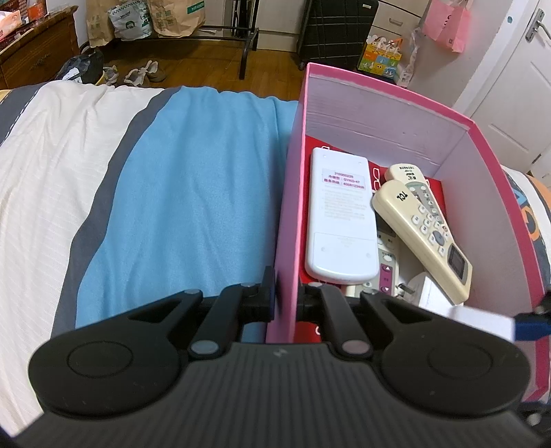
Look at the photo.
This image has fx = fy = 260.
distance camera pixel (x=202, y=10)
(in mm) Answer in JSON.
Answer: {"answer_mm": 1000}
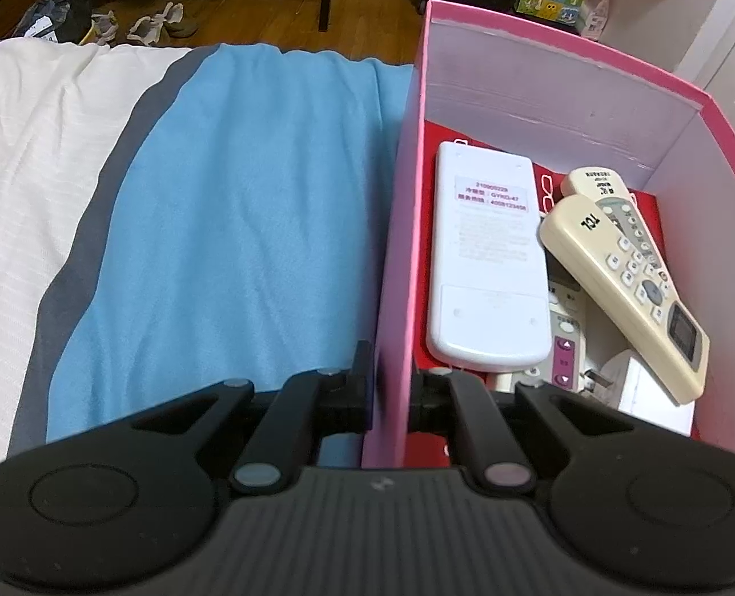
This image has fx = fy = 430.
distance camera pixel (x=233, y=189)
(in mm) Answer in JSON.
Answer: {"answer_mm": 247}
